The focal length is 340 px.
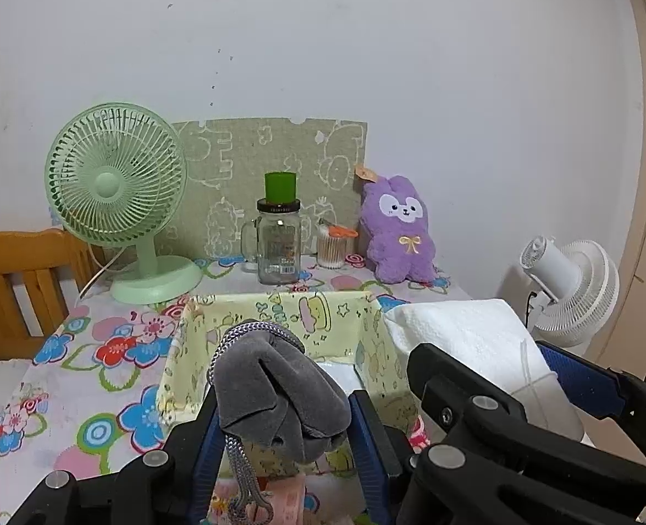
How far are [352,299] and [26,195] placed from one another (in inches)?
28.37

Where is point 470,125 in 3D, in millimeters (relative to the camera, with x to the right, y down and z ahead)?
(338, -318, 675)

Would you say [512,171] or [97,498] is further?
[512,171]

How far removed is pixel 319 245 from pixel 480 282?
0.478 m

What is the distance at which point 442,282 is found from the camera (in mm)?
629

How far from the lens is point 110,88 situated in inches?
19.73

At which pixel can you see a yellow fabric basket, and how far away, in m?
[194,363], 0.286 m

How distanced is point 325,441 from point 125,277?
567 millimetres

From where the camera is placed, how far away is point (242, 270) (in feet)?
2.060

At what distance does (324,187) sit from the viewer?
2.213 feet

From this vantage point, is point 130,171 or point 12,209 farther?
point 12,209

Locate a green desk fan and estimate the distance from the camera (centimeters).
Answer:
(116, 197), 38.3 centimeters

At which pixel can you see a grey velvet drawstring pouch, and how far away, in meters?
(276, 395), 0.094 meters

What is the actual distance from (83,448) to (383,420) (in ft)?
0.934

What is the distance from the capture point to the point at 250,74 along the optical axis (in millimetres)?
559

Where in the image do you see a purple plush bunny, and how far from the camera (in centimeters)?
(398, 230), 60.3 centimeters

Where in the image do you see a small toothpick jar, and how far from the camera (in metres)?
[333, 248], 0.637 metres

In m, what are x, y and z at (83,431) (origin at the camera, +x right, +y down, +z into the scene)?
(-0.243, 0.167, 0.250)

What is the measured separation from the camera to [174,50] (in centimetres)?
50.5

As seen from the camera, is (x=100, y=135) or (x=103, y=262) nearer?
(x=100, y=135)

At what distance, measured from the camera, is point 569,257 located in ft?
2.308

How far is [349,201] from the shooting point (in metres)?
0.695
